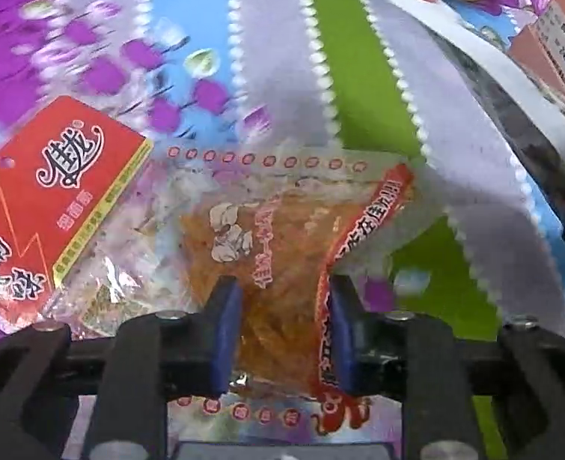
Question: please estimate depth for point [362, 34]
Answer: 0.315 m

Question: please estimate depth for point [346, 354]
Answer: 0.108 m

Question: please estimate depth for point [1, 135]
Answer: 0.197 m

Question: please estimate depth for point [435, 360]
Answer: 0.088 m

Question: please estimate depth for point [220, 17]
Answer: 0.283 m

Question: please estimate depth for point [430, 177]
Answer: 0.270 m

